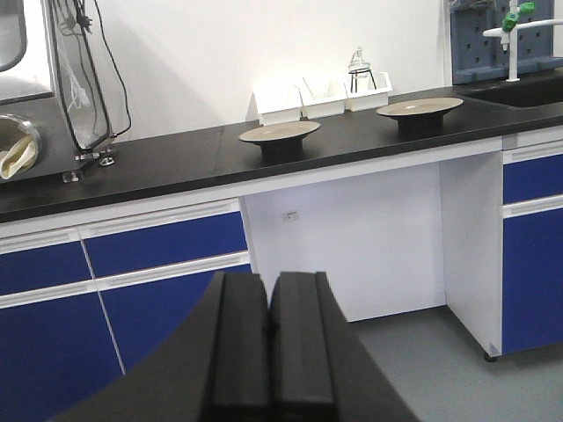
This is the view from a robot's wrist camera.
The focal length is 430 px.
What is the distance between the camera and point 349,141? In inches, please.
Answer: 44.4
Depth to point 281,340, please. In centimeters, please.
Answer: 8.4
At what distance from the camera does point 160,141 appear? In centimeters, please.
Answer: 159.5
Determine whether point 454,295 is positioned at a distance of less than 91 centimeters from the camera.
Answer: No
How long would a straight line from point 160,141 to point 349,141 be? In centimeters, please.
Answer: 76.9
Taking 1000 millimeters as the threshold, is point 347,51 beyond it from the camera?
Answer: Yes
